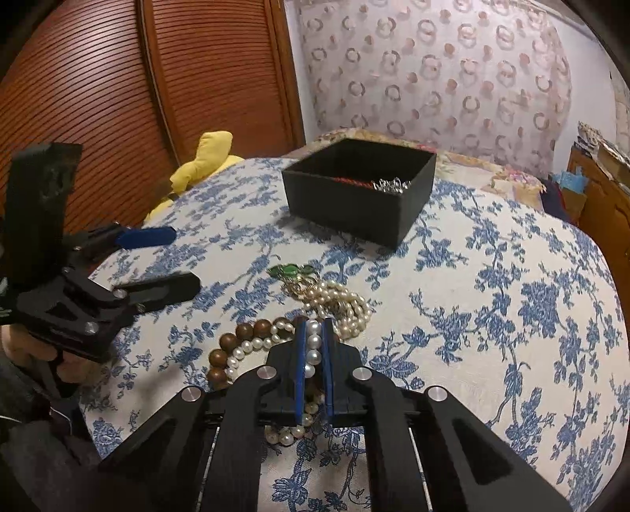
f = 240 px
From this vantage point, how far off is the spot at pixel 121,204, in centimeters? 63.8 centimeters
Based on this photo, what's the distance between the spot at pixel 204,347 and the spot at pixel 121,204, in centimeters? 81.0 centimeters
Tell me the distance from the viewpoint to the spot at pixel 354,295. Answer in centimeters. 17.3 centimeters
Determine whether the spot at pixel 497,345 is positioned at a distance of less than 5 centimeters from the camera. no
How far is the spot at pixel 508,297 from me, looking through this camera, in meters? 0.153 meters
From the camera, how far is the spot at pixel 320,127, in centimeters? 209.1 centimeters
